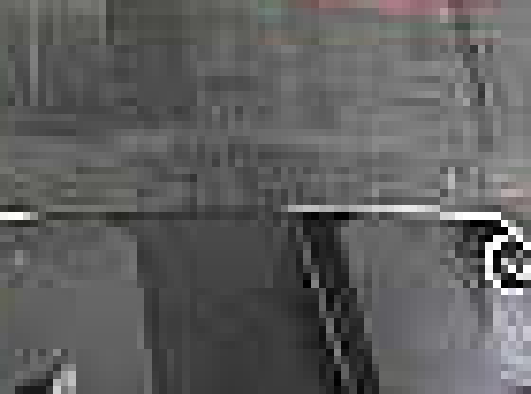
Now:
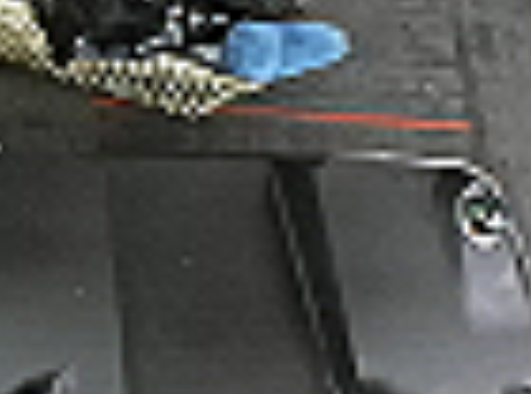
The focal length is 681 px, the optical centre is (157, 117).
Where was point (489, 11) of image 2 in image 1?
out of view
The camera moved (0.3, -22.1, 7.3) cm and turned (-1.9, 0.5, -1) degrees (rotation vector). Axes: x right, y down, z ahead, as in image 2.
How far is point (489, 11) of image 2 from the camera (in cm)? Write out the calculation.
Match in image 1: out of view, so can't triangulate
Depth by eye ≈ 116.5 cm
